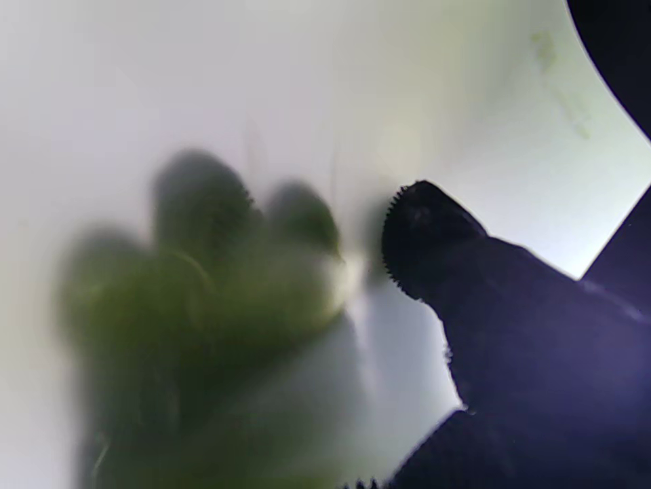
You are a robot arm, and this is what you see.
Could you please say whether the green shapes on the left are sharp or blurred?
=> The green shapes on the left are blurred.
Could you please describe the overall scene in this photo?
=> A dark gripper-like part with a finely ridged, rounded tip reaches in from the right against a pale, bright background. On the left are blurry, rounded green shapes that look dark at the top and yellowish-green lower down. Much of the picture is hazy and out of focus, so it is hard to say what the green shapes are.
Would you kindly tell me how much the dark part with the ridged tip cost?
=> Sorry, the photo can't show that.
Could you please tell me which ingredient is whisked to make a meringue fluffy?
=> Egg whites.
Depth reading at the point at (171,102)? Round it.
=> 7 centimetres
What distance is there between the point at (272,83) and the point at (171,102)? Round it.
=> 2 centimetres
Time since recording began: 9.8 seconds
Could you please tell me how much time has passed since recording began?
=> It has been 9.8 seconds since recording began.
